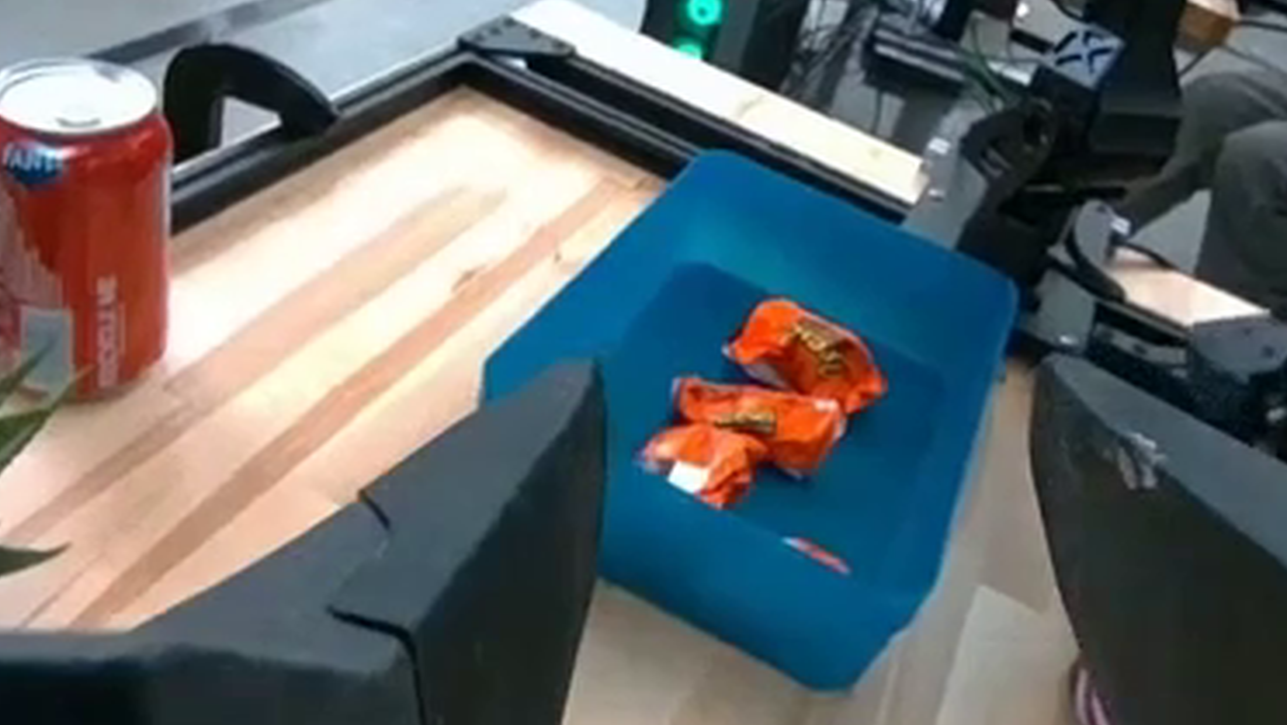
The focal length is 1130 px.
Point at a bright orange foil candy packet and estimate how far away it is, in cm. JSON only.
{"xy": [796, 348], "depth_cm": 56.9}
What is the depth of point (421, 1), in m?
2.927
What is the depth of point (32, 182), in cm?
38.5
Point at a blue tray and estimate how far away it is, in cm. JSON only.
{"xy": [740, 241], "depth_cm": 64.0}
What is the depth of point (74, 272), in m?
0.405
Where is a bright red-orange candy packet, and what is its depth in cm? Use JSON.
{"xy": [702, 456], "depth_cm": 47.1}
